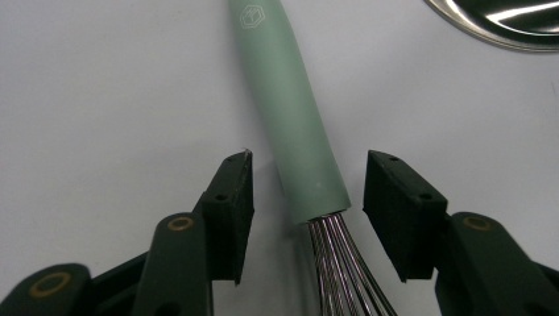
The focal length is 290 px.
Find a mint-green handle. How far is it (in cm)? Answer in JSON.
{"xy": [315, 190], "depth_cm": 10.0}
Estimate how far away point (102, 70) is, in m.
0.13
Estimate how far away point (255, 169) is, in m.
0.13
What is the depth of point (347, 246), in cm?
10.0
